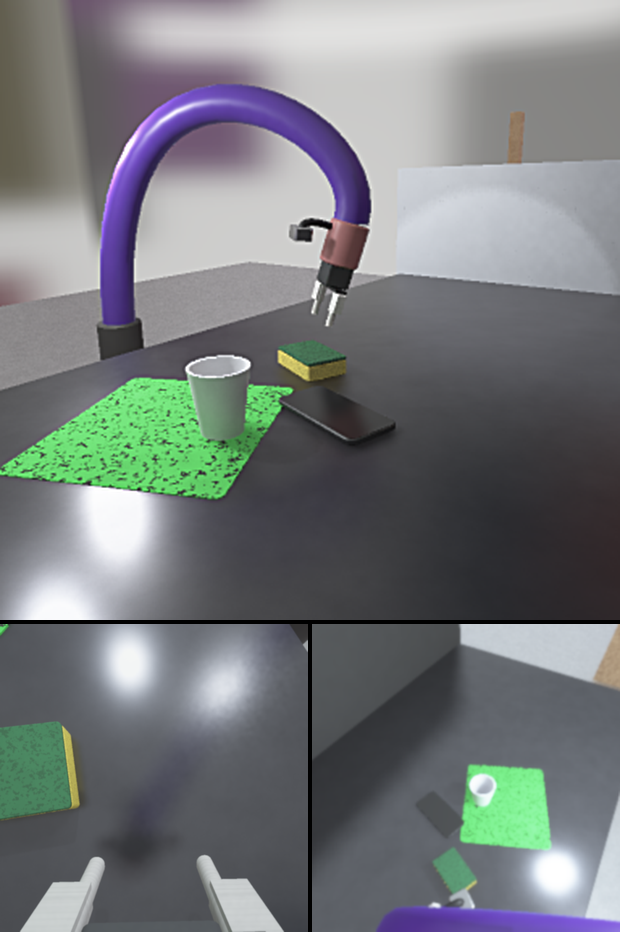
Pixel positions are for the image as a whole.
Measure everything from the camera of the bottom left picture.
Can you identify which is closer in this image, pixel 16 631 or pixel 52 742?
pixel 52 742

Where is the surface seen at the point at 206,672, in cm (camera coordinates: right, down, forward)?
(5.4, -11.0, 21.7)

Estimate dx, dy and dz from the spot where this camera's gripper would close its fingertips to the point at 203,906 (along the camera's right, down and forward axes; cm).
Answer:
(4.7, 5.7, 4.7)

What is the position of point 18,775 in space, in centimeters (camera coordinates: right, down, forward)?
(-10.2, -0.1, 15.7)

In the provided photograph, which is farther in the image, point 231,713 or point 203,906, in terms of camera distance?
point 231,713

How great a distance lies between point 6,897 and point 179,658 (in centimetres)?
27.1

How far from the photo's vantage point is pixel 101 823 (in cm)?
18.9

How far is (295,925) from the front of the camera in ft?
0.647

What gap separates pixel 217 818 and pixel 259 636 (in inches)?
7.99

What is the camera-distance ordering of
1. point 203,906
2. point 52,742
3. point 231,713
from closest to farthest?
1. point 52,742
2. point 203,906
3. point 231,713

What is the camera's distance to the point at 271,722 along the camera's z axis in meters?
0.219

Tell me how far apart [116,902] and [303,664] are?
310mm

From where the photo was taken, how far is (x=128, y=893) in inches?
7.28

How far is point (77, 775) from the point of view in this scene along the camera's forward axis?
0.628 feet

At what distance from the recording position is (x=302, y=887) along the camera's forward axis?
20.2 cm

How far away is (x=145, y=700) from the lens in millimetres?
207

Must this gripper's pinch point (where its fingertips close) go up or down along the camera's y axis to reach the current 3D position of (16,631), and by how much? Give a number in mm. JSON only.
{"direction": "up", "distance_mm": 199}

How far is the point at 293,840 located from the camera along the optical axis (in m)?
0.207

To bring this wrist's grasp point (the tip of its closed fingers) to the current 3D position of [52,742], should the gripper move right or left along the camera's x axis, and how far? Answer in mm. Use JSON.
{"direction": "left", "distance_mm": 77}

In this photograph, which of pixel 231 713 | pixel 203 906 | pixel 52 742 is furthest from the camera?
pixel 231 713

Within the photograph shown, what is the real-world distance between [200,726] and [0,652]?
0.202 meters

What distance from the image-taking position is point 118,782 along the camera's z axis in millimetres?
195

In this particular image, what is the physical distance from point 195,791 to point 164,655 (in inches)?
5.57

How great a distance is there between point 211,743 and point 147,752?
65mm

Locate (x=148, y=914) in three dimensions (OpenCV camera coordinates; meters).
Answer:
(-0.005, 0.120, 0.185)

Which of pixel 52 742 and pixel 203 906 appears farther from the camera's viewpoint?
pixel 203 906

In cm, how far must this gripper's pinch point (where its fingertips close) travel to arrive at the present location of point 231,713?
16.5
